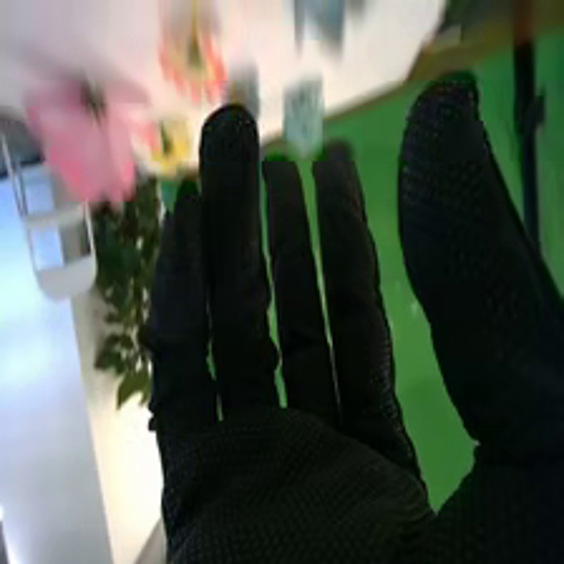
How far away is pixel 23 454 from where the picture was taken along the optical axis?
7.968 ft

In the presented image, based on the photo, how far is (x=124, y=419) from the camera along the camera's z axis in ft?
8.944

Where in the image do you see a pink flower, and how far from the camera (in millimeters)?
[81,137], 171 millimeters

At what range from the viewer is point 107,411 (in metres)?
2.562

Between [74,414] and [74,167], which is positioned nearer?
[74,167]

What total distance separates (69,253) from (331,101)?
2.585 metres

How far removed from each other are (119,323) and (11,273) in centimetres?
83.1

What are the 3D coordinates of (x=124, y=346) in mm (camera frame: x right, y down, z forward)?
(-1443, 336, 2551)

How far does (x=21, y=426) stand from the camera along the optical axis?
2.410 metres

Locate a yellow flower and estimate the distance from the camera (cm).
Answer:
[167, 147], 26.5 cm

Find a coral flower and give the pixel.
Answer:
(192, 61)

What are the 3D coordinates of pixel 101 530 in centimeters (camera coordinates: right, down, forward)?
(-160.3, 123.5, 247.3)

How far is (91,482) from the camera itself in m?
2.442

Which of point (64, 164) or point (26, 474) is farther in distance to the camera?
point (26, 474)

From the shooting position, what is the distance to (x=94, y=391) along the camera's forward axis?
2457 millimetres

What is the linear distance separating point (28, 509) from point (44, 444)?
0.376m

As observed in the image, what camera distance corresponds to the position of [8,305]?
7.672 ft

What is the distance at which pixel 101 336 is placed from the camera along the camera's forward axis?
2556 millimetres

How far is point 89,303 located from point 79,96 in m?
2.779

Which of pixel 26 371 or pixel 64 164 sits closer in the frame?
pixel 64 164
